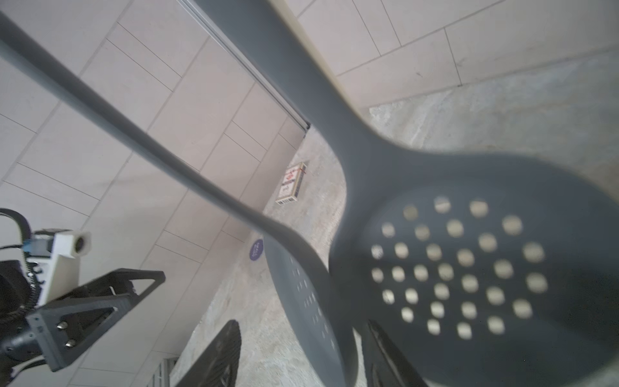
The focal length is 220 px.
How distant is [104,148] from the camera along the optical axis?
46.0 centimetres

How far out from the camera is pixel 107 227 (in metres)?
0.486

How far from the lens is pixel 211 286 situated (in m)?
0.635

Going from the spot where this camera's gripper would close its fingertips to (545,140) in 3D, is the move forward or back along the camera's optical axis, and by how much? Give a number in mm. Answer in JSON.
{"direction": "forward", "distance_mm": 117}

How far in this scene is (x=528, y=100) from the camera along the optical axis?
23.9 cm

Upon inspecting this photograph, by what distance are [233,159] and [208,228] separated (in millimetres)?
192

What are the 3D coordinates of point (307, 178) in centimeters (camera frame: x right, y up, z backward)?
(1.7, 5.8, -50.9)

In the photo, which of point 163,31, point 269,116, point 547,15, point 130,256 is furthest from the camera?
point 269,116

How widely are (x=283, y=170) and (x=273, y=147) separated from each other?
73 millimetres

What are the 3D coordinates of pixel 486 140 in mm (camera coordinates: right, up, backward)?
(217, 70, -253)

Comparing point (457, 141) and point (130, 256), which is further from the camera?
point (130, 256)

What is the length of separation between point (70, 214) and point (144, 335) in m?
0.326

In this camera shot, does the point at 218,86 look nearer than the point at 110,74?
No

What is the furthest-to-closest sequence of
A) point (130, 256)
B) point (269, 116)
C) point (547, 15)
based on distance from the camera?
point (269, 116) > point (130, 256) > point (547, 15)

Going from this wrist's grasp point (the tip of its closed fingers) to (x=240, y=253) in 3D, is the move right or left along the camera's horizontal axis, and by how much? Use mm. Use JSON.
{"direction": "left", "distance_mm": 159}

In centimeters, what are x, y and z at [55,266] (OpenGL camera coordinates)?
(-32.4, -7.5, -28.8)

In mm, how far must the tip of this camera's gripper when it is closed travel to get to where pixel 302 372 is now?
245

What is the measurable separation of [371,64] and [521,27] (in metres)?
0.171

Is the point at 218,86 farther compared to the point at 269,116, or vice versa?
the point at 269,116

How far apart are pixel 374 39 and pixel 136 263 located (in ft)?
2.141

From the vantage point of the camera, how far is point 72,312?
0.254 meters

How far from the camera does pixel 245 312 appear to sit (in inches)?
17.18

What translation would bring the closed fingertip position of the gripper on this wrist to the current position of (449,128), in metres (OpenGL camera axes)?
(0.203, 0.147, -0.199)

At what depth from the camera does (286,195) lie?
0.513 meters

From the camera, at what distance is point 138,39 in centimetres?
45.2

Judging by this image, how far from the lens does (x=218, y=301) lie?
54.1 centimetres

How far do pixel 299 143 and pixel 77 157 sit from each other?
52.1 cm
